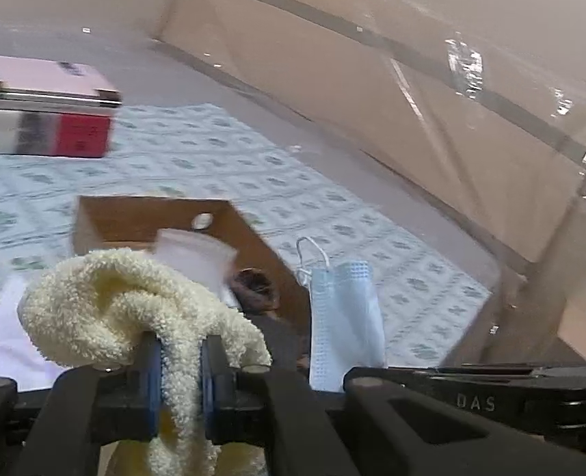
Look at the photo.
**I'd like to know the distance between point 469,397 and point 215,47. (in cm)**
175.7

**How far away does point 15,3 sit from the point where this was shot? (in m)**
1.319

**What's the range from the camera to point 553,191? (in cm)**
124.1

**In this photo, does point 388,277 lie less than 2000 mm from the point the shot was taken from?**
yes

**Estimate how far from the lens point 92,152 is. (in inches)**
30.4

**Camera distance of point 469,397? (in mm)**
203

